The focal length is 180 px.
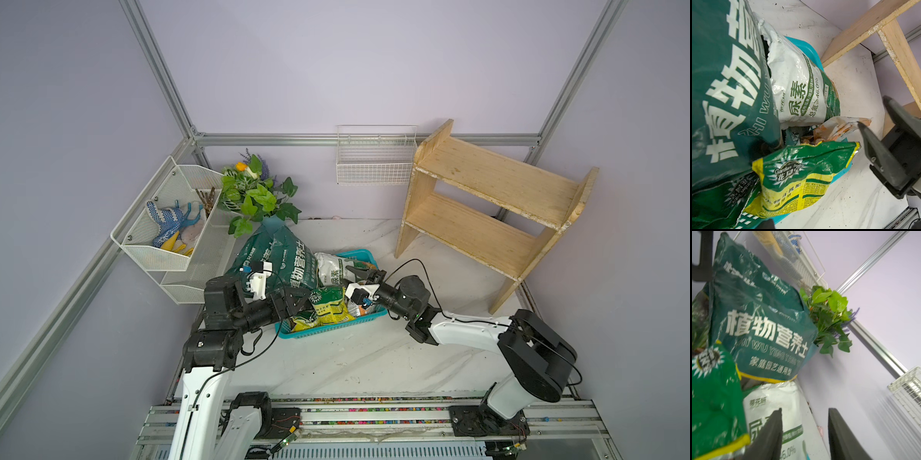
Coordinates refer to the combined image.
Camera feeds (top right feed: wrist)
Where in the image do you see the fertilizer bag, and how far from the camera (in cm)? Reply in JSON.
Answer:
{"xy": [798, 175], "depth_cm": 17.4}

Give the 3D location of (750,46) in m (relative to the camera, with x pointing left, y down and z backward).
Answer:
(0.035, -0.043, -0.138)

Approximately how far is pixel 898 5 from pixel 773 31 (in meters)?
0.323

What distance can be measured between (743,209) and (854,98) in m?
0.543

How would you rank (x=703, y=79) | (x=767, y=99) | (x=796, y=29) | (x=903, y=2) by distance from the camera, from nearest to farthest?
(x=703, y=79)
(x=767, y=99)
(x=903, y=2)
(x=796, y=29)

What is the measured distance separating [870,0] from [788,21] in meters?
0.310

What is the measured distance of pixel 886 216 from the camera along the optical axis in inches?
21.65

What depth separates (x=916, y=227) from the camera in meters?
0.083

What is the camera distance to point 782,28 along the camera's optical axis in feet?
1.723

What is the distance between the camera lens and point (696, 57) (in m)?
0.105

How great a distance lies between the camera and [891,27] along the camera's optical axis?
1.577 ft

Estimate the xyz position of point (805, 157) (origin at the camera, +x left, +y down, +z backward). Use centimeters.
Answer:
(0.0, 3.7, -16.8)

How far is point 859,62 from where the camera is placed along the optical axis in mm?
776

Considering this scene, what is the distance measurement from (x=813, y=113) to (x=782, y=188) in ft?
0.417

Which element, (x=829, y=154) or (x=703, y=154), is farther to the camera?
(x=829, y=154)

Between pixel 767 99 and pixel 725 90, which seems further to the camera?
pixel 767 99

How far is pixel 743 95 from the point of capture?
5.22 inches

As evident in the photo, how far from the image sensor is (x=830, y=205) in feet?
1.402
